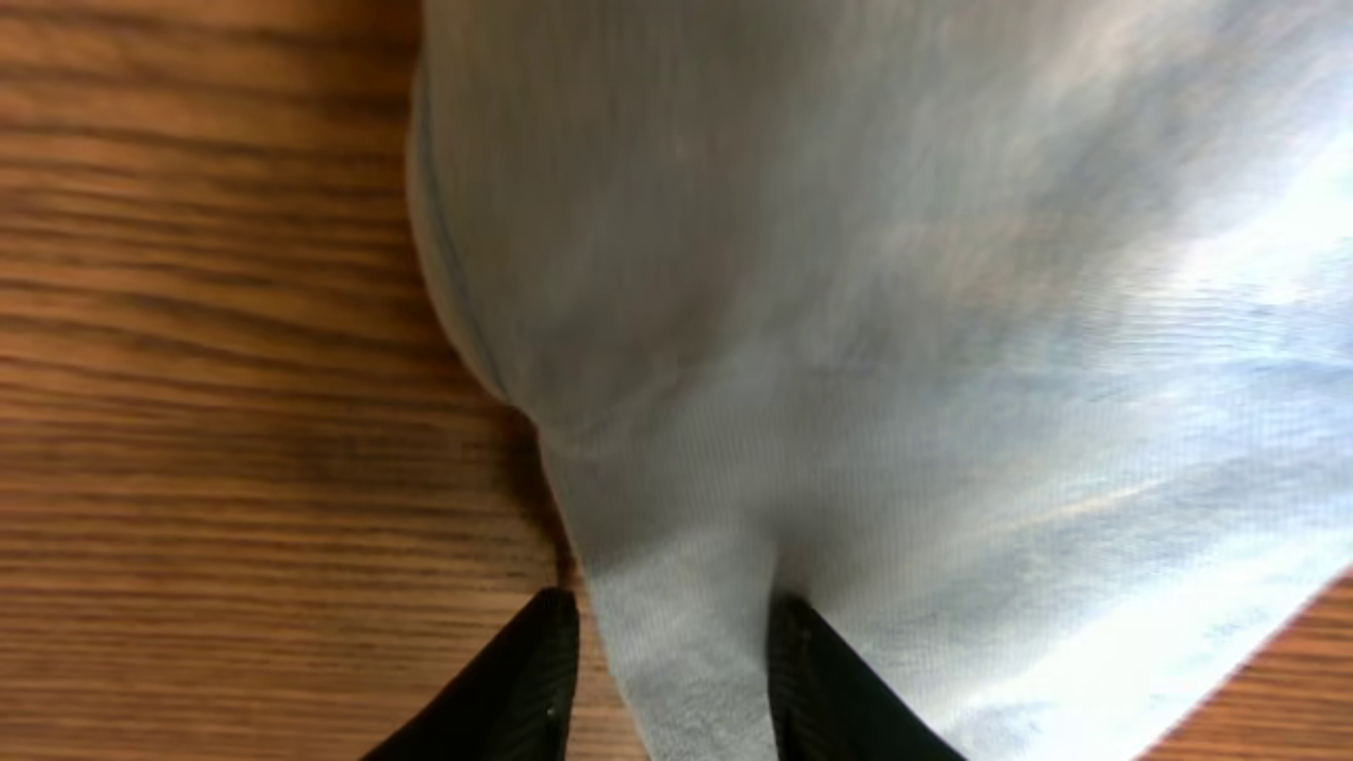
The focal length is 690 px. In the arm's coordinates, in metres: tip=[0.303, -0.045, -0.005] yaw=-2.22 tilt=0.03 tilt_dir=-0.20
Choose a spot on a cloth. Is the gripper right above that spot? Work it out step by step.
Cloth: at (891, 261)
Spot straight below the gripper: (673, 598)
Error right in the picture ≈ 0.024 m
Error up in the picture ≈ 0.051 m
Picture right, in the arm's axes = (cos(yaw), sin(yaw)) = (cos(-2.22), sin(-2.22)) = (-0.605, -0.797)
Picture up, in the arm's axes = (-sin(yaw), cos(yaw)) = (0.797, -0.605)
Move = error right · picture right + error up · picture up = 0.024 · (-0.605, -0.797) + 0.051 · (0.797, -0.605) = (0.026, -0.050) m
New position = tip + move = (0.303, -0.045) + (0.026, -0.050) = (0.329, -0.095) m
Distance to move = √(0.026² + (-0.050)²) = 0.056 m
Lined up (within 0.02 m)? 0.056 ≥ 0.02, so no
